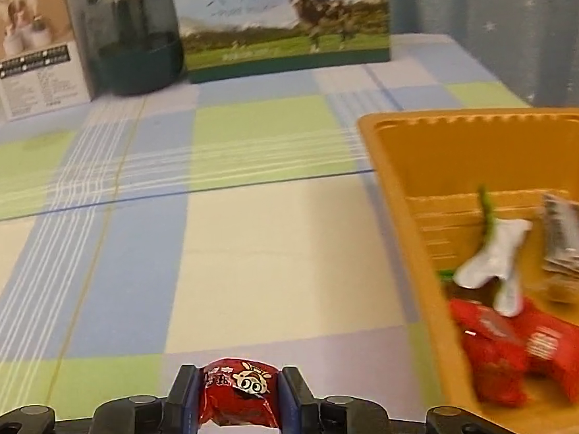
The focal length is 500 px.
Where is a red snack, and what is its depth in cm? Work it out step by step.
Position in the image: (238, 388)
Edge pixels: (238, 424), (241, 359)
Apparent span = sqrt((241 - 238)^2 + (424 - 359)^2) = 65 px
Actual span: about 1.9 cm
Depth = focal length * actual span / apparent span = 500 * 1.9 / 65 = 14.6 cm
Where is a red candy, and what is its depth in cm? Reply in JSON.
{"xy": [497, 356], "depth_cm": 20.1}
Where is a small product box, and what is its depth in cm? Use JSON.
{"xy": [29, 23], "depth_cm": 56.7}
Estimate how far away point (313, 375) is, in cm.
27.3
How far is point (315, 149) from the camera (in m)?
0.453
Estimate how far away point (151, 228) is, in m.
0.400
